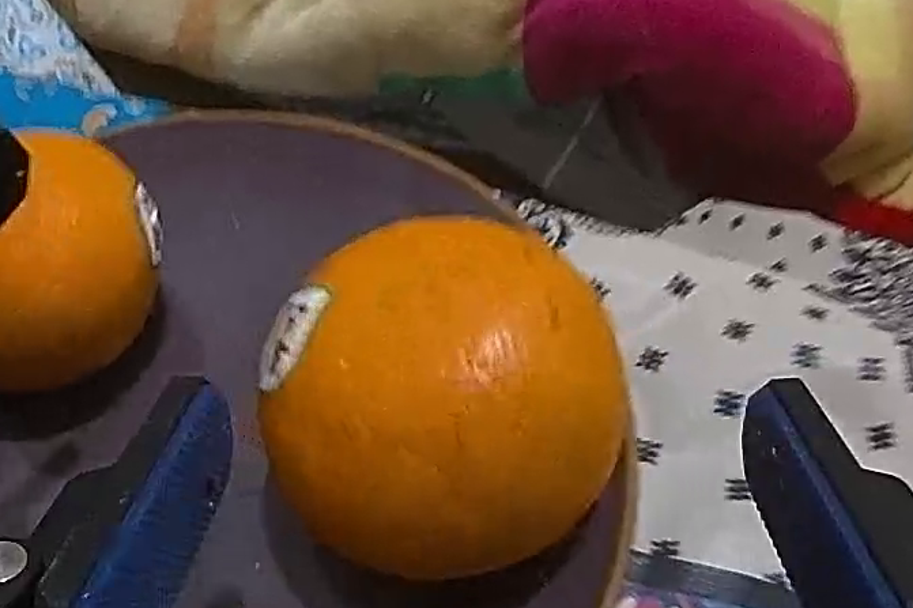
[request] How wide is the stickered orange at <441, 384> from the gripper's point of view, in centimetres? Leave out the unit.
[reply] 6.1
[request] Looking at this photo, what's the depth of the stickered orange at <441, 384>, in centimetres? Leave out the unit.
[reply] 12.7
